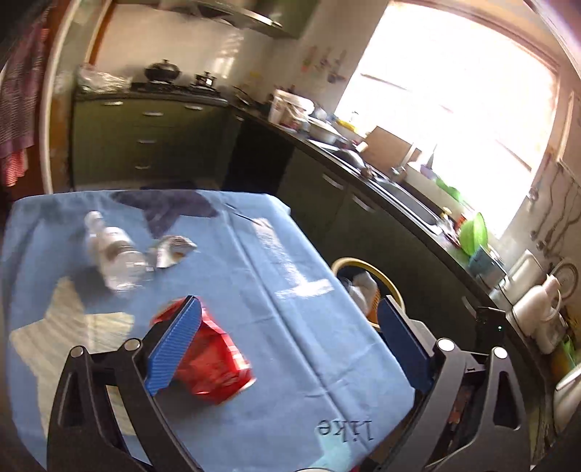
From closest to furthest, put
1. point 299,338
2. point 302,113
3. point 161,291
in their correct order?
point 161,291 < point 299,338 < point 302,113

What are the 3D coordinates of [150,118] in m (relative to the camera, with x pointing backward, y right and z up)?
(-1.234, -1.006, 0.868)

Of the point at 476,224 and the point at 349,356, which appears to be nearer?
the point at 349,356

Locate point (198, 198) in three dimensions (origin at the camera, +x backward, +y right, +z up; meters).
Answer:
(-0.437, -0.189, 0.082)

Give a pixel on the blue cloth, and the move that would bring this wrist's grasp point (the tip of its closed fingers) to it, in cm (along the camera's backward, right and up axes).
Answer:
(254,291), offset (-20.8, -5.2, -4.8)

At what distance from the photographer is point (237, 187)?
63.19 inches

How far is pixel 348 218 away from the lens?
94.8 cm

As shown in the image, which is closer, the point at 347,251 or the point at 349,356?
the point at 349,356

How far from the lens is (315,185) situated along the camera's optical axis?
106.1cm

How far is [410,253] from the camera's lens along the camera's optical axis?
755 mm

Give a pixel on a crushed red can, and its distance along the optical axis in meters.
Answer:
(211, 359), 0.176 meters

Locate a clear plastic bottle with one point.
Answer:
(113, 251)

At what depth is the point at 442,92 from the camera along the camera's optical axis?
94.0cm

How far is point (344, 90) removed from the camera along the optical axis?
55.80 inches

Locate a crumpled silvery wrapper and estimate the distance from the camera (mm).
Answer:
(171, 251), 302 mm

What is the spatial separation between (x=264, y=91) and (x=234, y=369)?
2.361m

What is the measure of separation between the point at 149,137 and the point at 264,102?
109.0cm

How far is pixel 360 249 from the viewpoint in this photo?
0.923 metres

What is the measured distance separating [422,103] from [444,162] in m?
0.430

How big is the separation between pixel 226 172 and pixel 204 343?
67.15 inches

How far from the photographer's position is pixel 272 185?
130.2 cm
